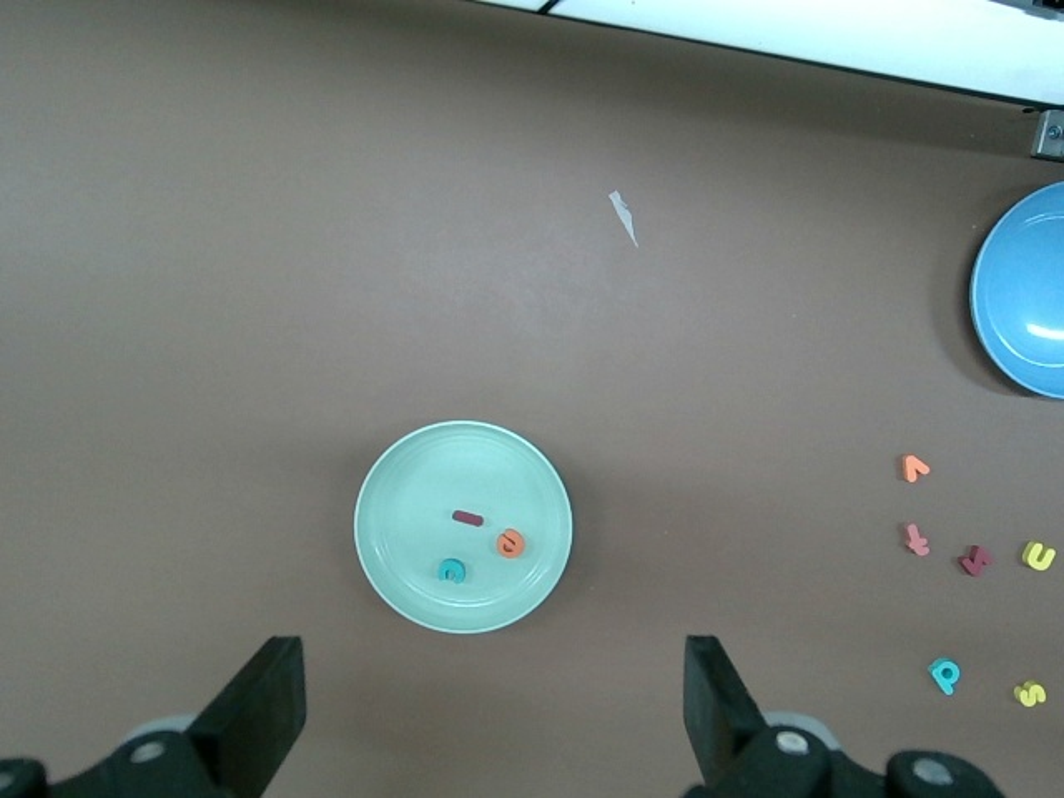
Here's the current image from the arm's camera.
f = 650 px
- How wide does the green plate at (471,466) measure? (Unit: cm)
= 19.7
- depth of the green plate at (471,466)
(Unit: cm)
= 59.9
